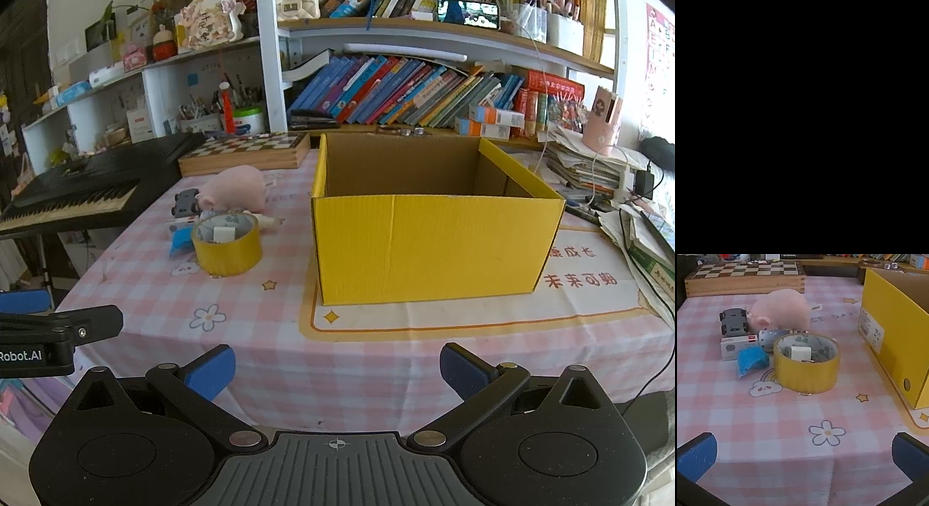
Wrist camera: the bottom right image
Q: Which is nearer to the camera, would you say: the surface at (861, 348) or the blue packet @ (750, 362)?
A: the blue packet @ (750, 362)
Q: the depth at the pink plush pig @ (781, 310)?
A: ~41.5cm
Q: What distance separates the surface at (913, 331) from the camera?
A: ~31.1cm
